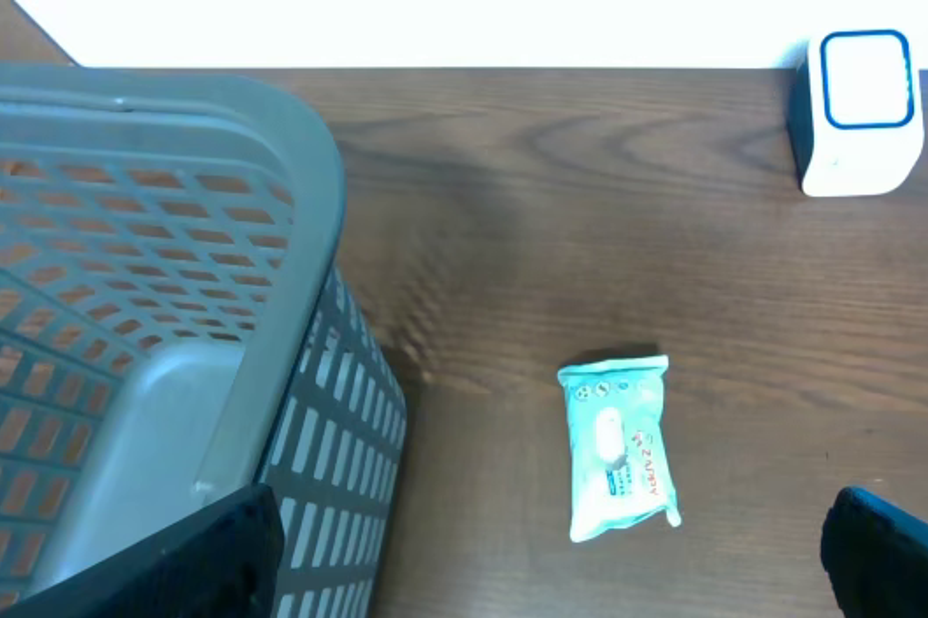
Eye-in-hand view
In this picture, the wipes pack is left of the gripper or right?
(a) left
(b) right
(b) right
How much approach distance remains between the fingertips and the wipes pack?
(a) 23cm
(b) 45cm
(a) 23cm
